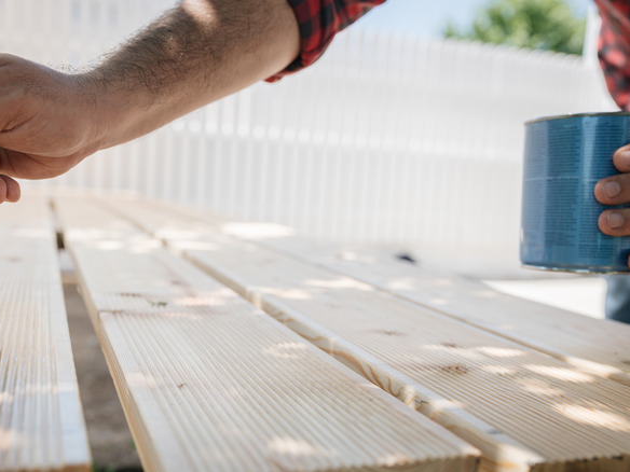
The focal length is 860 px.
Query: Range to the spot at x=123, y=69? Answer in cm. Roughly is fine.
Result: 67
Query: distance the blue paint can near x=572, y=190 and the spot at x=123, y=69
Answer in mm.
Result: 343
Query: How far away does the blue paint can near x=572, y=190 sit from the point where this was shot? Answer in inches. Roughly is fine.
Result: 23
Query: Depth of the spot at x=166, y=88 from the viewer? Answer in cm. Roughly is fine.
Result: 71
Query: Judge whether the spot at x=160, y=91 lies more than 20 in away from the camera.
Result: yes
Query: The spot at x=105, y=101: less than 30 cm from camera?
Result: no
